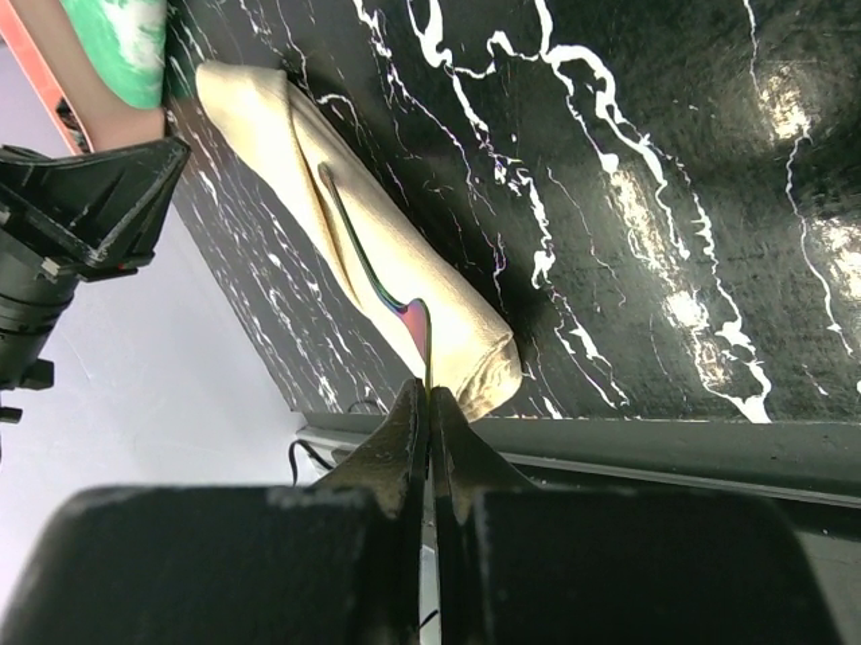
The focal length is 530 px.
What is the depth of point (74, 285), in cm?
33.7
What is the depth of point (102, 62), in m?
0.490
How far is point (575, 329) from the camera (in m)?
0.229
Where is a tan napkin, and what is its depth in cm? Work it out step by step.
Pixel: (276, 131)
Endpoints: (208, 62), (505, 400)
Size in the image = sqrt((505 - 208)^2 + (400 - 62)^2) = 450 px
Physical size: about 26.7 cm
Depth = focal length * physical size / size in the image = 530 * 26.7 / 450 = 31.4 cm
